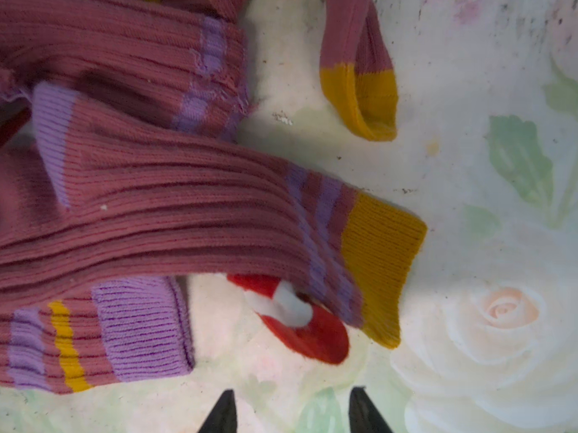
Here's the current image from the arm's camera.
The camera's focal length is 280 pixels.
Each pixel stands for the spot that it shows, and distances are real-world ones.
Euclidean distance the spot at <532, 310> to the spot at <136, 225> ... 21 cm
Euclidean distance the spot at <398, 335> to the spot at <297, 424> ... 8 cm
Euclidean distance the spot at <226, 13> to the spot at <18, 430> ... 26 cm
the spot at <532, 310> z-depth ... 16 cm
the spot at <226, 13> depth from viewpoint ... 14 cm
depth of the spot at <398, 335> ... 15 cm
